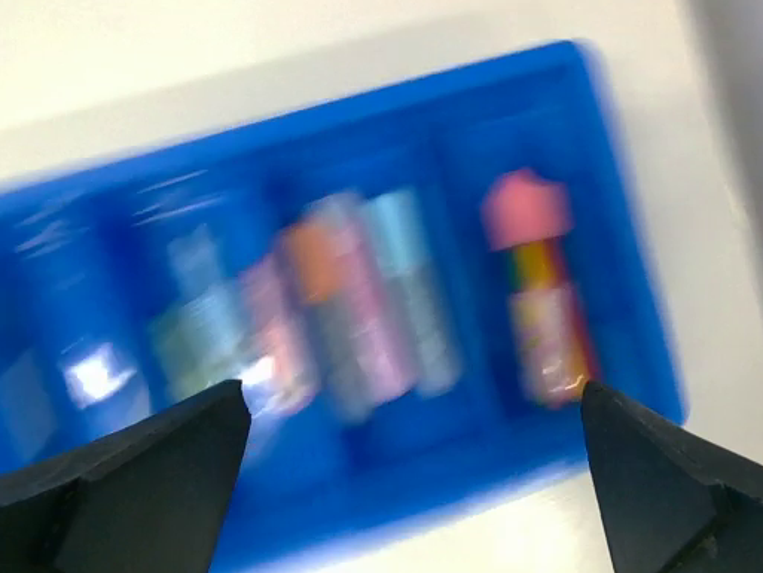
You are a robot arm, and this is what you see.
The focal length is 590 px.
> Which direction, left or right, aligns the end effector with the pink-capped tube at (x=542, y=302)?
Right, as far as I can tell.
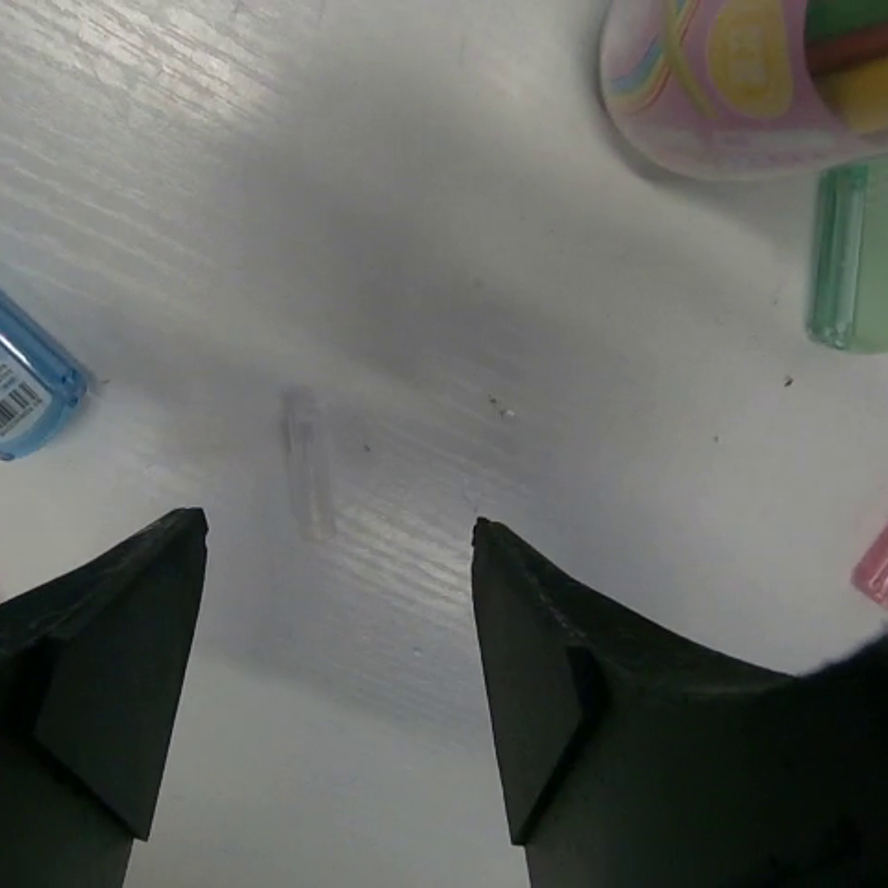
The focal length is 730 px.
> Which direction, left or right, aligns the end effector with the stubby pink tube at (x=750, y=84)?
Right, as far as I can tell.
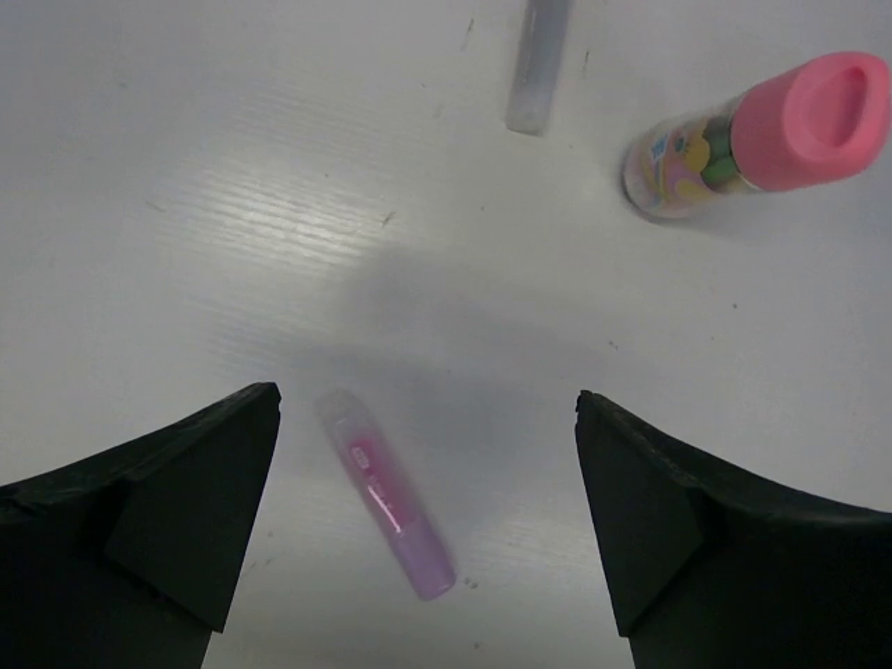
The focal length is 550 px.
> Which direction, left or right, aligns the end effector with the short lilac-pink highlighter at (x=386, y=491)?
Left, as far as I can tell.
